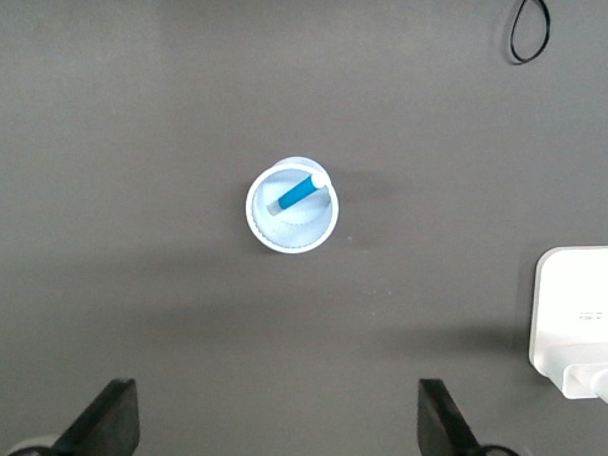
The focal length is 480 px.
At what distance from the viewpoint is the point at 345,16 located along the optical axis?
1.696 ft

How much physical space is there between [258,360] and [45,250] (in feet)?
0.982

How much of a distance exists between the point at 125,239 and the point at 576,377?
1.805 ft

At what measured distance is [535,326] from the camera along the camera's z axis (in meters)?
0.589

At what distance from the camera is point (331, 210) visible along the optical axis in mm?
479

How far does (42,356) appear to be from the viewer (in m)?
0.618

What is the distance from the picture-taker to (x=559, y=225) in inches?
22.46

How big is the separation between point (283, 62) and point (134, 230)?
0.871 feet

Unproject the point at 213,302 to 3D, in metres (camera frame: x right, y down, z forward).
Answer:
(-0.114, 0.093, 0.597)

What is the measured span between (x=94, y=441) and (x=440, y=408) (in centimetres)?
9.0

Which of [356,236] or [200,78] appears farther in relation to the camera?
[356,236]

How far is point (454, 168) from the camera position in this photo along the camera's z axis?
55.5 centimetres

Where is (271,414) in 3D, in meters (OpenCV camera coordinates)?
(-0.044, 0.248, 0.635)

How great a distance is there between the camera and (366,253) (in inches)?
22.87

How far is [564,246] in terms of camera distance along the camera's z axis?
57.6cm

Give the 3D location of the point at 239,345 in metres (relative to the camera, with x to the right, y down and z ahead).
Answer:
(-0.083, 0.150, 0.611)

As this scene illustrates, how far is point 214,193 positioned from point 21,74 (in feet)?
0.833

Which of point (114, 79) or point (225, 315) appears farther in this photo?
point (225, 315)

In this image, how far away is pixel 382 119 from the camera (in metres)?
0.543

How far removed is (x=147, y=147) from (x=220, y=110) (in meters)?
0.096
